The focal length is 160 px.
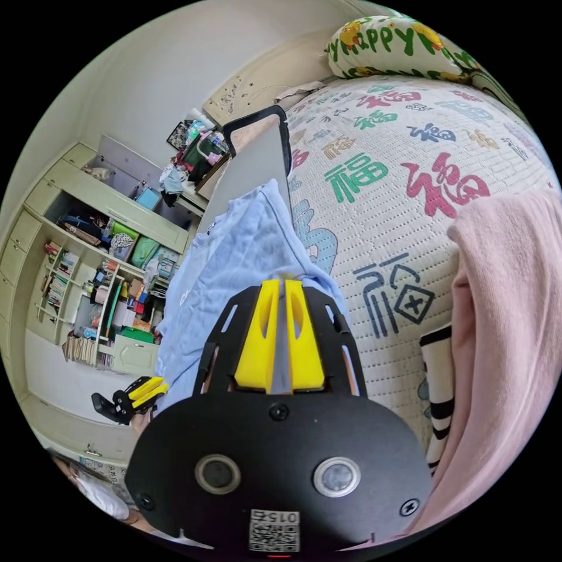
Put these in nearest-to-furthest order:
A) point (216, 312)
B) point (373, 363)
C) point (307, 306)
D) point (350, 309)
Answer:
point (307, 306) → point (373, 363) → point (350, 309) → point (216, 312)

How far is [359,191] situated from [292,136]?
1.752 ft

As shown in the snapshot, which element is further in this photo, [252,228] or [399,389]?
[252,228]

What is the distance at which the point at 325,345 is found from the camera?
7.1 centimetres

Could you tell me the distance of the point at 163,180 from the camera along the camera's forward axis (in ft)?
4.67

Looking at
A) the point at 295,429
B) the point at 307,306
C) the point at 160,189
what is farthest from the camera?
the point at 160,189

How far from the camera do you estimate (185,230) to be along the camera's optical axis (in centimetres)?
244.0

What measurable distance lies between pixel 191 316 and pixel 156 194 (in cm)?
299.9

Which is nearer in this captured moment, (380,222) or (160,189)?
(380,222)

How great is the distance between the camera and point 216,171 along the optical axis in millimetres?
1420

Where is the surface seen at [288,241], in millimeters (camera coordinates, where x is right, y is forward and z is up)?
(11, 229, 61)

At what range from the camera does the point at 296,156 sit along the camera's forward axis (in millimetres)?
393

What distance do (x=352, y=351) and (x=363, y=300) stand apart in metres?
0.11

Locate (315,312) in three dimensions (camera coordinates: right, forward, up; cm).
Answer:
(1.9, 8.9, -1.6)

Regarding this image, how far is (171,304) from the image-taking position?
1.732ft

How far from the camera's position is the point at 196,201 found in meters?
1.79

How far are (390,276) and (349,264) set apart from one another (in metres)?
0.05

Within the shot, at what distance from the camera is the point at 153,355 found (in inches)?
67.70

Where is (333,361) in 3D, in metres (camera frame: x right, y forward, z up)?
(0.022, 0.065, -0.033)

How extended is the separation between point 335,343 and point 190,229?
3112mm

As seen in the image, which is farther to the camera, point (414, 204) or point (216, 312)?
point (216, 312)

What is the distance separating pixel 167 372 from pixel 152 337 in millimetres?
2264

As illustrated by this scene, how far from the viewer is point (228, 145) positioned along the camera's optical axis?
1.08 m
